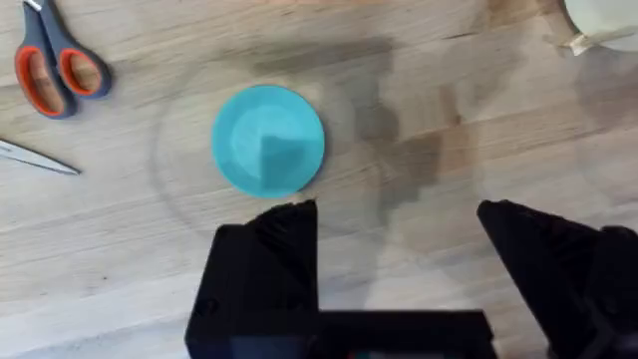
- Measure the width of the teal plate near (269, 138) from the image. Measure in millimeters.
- roughly 113 mm
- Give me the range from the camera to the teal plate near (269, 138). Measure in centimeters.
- roughly 37.3 cm
